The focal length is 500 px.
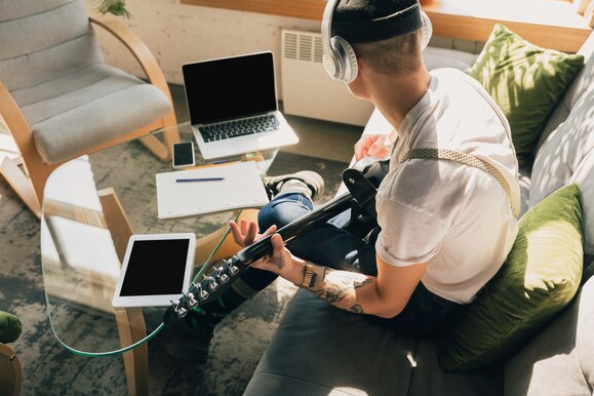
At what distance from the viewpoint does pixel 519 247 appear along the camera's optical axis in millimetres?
1188

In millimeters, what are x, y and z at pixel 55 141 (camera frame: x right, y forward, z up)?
(-991, 2072, 234)

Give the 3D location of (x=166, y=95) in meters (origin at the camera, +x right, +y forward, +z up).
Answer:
(-0.62, 2.39, 0.49)

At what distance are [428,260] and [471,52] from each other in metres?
1.86

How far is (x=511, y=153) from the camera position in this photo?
3.63 feet

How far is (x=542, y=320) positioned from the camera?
1095 mm

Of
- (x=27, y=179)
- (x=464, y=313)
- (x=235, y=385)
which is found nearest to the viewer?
(x=464, y=313)

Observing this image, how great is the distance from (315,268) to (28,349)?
115 cm

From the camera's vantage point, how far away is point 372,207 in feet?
4.73

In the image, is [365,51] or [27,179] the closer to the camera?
[365,51]

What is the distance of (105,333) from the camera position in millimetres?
1336

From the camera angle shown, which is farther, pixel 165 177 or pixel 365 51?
pixel 165 177

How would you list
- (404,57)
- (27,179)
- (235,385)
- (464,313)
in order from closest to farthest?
(404,57)
(464,313)
(235,385)
(27,179)

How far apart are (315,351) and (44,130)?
5.00ft

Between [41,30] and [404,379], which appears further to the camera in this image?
[41,30]

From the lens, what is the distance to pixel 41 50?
2467mm

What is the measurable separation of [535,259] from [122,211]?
120 cm

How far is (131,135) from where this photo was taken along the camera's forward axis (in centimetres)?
229

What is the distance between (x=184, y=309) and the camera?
124cm

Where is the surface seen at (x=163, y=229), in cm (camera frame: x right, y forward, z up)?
(-41, 154, -10)

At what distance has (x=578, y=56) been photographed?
5.64 feet

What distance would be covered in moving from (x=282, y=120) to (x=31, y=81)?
1366 mm

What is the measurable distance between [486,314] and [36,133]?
185 centimetres
